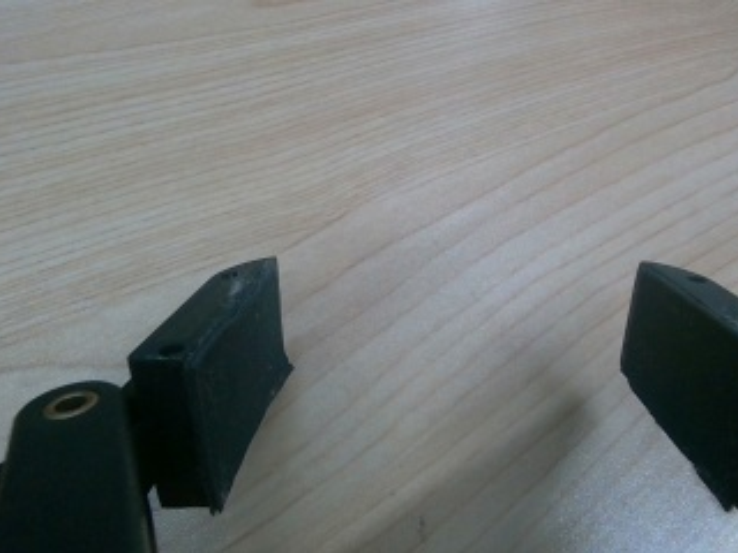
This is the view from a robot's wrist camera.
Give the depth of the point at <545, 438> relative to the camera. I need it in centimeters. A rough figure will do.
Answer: Approx. 10 cm.
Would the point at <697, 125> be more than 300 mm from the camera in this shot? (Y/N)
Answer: N.
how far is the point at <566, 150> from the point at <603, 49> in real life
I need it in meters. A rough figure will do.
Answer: Approx. 0.06 m.
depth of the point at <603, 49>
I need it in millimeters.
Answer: Approx. 174 mm.
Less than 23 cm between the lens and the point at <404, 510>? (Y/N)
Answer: Y.
